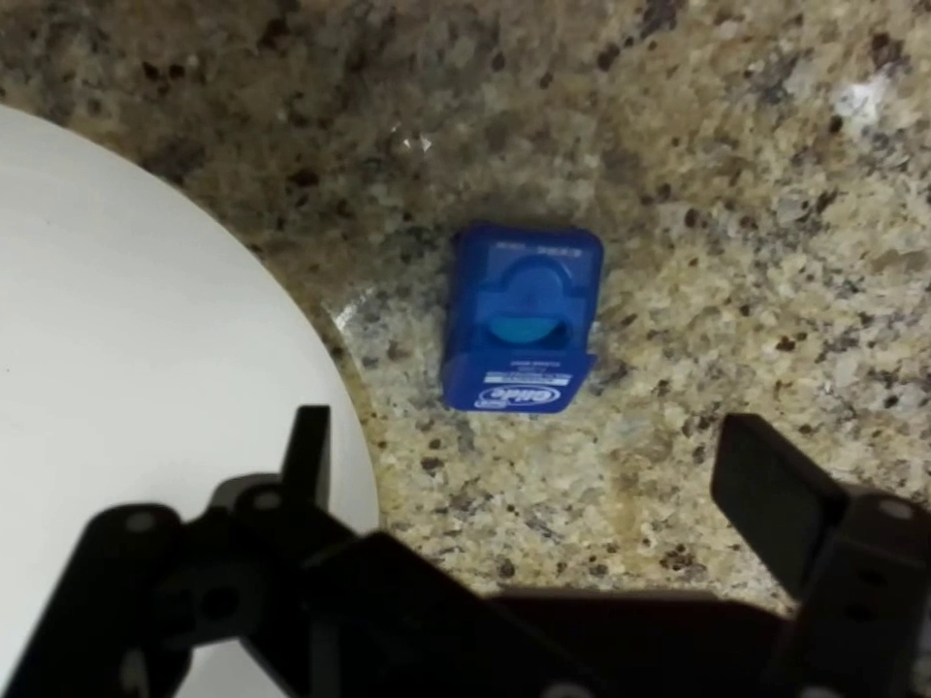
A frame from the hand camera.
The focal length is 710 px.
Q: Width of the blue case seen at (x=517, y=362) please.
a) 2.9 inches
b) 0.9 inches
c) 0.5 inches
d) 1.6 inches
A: d
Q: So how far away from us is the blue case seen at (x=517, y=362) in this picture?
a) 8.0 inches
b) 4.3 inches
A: a
